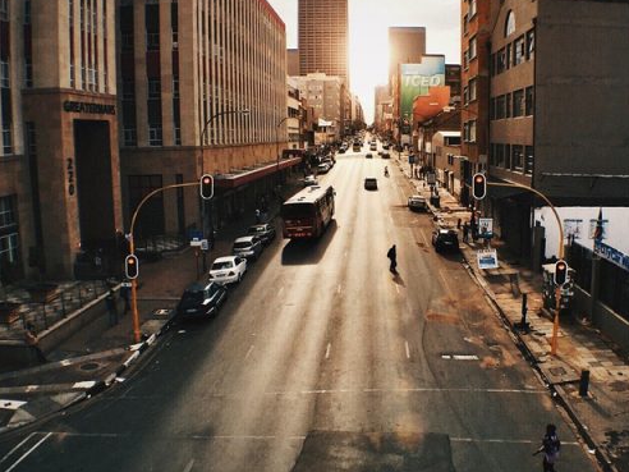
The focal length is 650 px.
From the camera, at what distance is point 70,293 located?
124ft

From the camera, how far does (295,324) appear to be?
31548mm

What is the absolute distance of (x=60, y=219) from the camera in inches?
1663

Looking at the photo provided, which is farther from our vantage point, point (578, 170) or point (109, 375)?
point (578, 170)

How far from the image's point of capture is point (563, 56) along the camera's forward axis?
3914 centimetres

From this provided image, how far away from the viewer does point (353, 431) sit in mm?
19644

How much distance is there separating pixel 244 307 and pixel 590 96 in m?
24.7

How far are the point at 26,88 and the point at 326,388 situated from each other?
29.4 meters

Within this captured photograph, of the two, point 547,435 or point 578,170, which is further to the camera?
point 578,170

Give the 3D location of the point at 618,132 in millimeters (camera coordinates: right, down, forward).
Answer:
(19221, -6578, 39518)

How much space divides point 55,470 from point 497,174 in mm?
40934

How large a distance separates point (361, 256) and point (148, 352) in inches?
831

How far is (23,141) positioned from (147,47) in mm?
17692

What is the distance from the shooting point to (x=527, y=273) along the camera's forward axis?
4029 centimetres

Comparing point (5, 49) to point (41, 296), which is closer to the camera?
point (41, 296)

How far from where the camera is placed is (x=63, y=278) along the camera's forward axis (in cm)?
4233

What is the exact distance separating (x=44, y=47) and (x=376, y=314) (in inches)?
1034

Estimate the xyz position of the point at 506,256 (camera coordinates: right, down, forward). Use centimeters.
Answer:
(1380, 147, 4558)

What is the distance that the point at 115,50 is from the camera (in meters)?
53.2

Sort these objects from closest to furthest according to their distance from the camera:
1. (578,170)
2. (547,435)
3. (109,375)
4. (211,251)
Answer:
1. (547,435)
2. (109,375)
3. (578,170)
4. (211,251)

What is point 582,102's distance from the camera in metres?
39.4

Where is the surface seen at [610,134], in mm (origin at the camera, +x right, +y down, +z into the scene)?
(18723, -6410, 39542)

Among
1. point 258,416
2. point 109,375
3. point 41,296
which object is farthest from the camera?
point 41,296
